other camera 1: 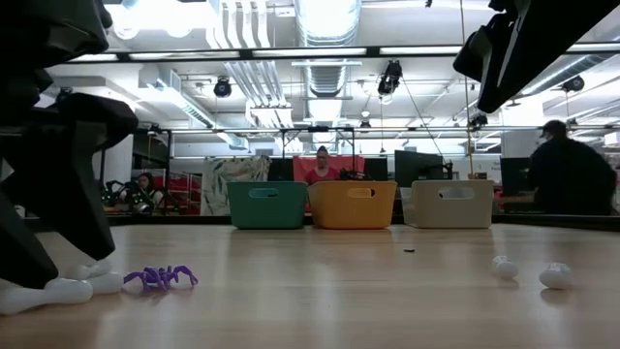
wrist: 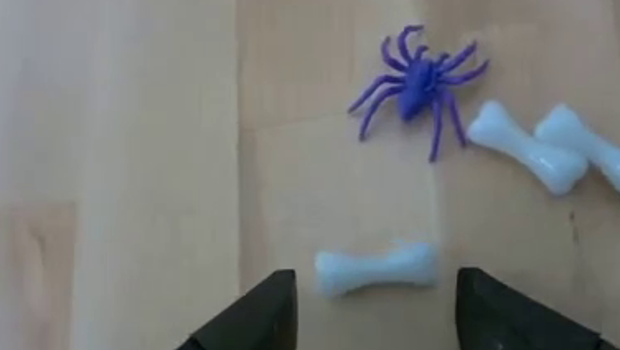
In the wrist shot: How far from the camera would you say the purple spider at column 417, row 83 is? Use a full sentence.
The purple spider at column 417, row 83 lies at roughly 12.0 cm from the camera.

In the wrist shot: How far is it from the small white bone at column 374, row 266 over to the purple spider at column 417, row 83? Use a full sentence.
Going straight from the small white bone at column 374, row 266 to the purple spider at column 417, row 83 covers 4.2 cm.

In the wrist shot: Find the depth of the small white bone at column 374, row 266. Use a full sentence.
The camera is separated from the small white bone at column 374, row 266 by 11.1 cm.

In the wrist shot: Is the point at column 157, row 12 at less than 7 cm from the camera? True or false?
False.

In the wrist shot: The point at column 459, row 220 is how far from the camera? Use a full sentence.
In camera coordinates, the point at column 459, row 220 has a depth of 11.0 cm.

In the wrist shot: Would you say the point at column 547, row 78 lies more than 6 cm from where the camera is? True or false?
True.

